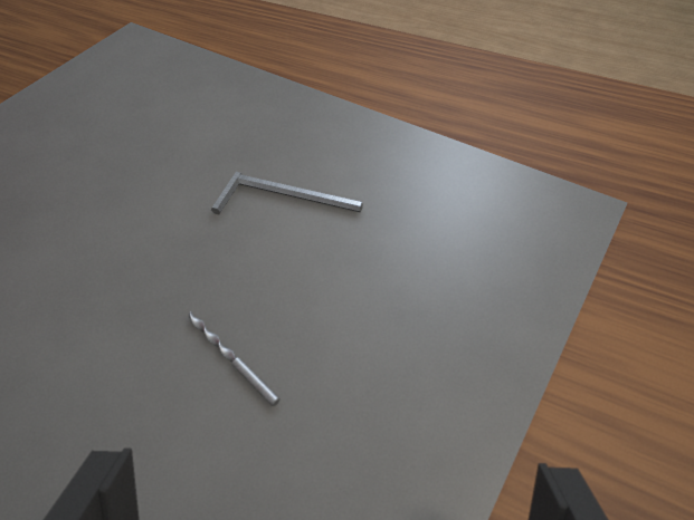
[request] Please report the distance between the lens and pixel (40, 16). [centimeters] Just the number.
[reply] 38.8
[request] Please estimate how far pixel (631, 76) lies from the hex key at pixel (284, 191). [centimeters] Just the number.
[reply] 178.7
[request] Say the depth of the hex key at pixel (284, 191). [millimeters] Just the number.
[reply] 266
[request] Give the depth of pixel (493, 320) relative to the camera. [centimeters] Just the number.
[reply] 22.1
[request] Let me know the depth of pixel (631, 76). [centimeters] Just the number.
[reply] 168.9
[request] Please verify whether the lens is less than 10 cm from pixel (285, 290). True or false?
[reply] false
